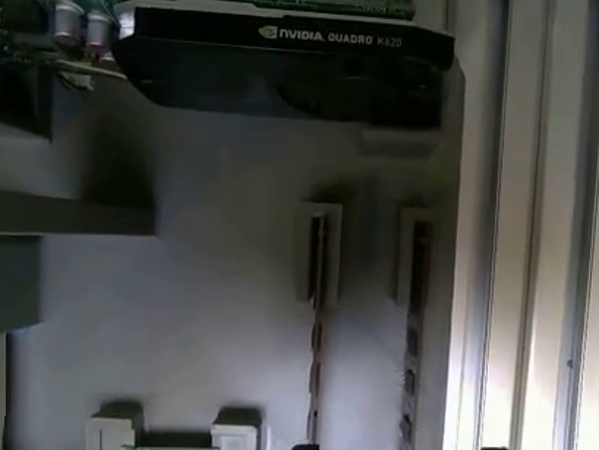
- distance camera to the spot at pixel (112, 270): 22.9 centimeters
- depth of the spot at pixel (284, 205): 22.3 centimeters
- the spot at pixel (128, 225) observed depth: 20.9 centimeters
